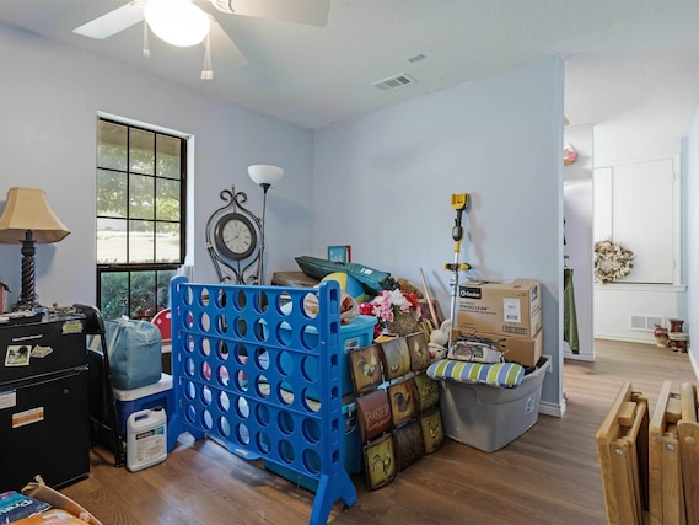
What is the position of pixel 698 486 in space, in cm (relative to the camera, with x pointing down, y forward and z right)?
(58, 104, 90)

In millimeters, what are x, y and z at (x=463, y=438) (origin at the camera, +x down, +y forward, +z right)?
(1106, 2524, 719)

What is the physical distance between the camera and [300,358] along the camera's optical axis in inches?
73.3

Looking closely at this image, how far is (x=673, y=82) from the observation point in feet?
11.3

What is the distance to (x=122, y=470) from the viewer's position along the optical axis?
7.18ft

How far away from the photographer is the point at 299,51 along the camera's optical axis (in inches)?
113

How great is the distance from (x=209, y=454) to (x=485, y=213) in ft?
8.81

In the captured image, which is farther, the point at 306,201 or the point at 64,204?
the point at 306,201

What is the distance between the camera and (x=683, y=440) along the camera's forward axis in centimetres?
105

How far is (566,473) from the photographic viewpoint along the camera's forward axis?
2174 millimetres

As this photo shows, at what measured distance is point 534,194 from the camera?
308 centimetres

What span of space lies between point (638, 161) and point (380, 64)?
4584 millimetres

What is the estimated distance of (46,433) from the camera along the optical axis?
195 cm

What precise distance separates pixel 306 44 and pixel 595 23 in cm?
188

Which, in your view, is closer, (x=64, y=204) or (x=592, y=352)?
(x=64, y=204)

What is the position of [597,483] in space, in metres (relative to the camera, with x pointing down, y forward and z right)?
(1.14, 2.07, 1.28)

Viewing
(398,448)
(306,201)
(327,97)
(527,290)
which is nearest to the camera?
(398,448)

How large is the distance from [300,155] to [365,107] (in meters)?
0.99

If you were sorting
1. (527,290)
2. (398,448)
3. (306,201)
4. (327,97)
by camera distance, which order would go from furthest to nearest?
1. (306,201)
2. (327,97)
3. (527,290)
4. (398,448)

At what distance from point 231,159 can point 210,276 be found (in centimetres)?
115

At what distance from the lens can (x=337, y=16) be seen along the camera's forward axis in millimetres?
2464

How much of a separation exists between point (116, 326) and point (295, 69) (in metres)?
2.28

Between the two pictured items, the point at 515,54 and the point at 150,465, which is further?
the point at 515,54
